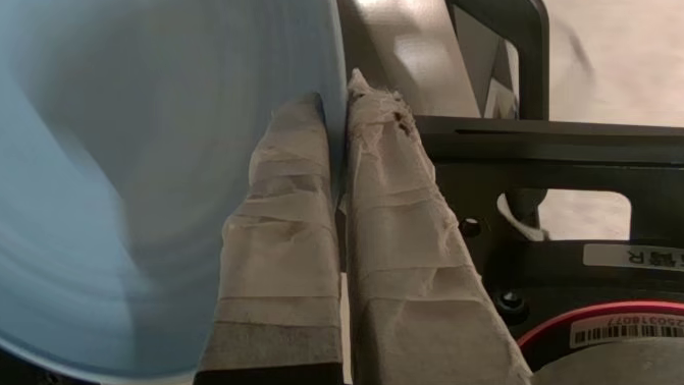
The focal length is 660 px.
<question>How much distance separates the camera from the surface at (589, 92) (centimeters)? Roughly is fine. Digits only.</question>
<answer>63</answer>
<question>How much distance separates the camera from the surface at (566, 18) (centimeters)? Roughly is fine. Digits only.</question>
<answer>60</answer>
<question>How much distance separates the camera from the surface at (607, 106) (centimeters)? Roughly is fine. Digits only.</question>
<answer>63</answer>
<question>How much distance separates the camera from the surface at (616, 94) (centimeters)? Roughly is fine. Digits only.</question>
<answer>63</answer>
